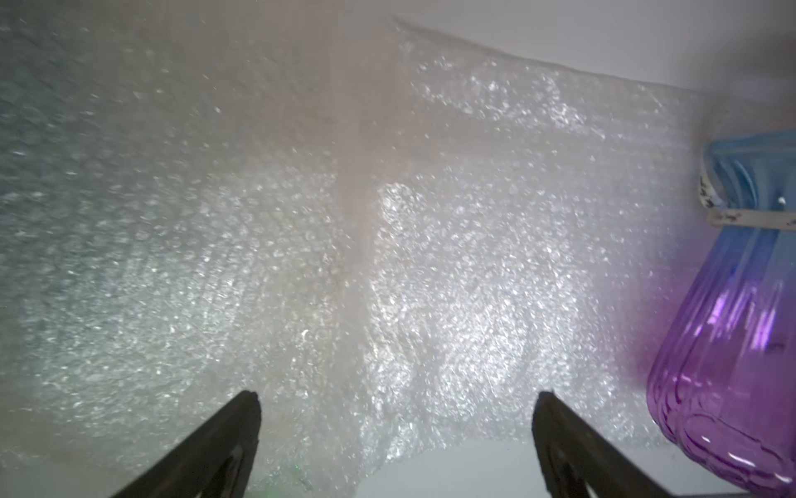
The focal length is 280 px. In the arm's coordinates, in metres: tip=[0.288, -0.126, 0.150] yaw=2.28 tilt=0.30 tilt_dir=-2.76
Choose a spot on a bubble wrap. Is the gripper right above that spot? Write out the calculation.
Bubble wrap: pixel (363, 218)
Where the gripper would land: (381, 282)
Offset right in the image ≈ -0.013 m
Offset up in the image ≈ 0.049 m
Image right, in the arm's axes = (cos(yaw), sin(yaw)) = (cos(2.28), sin(2.28)) = (-0.651, 0.759)
Image up, in the arm's axes = (-sin(yaw), cos(yaw)) = (-0.759, -0.651)
Move = offset right × image right + offset up × image up = -0.013 × (-0.651, 0.759) + 0.049 × (-0.759, -0.651) = (-0.029, -0.042) m
New position = tip + move = (0.288, -0.126) + (-0.029, -0.042) = (0.259, -0.168) m
Length of the move = √((-0.029)² + (-0.042)²) = 0.051 m
Lined up (within 0.02 m)? 0.051 ≥ 0.02, so no
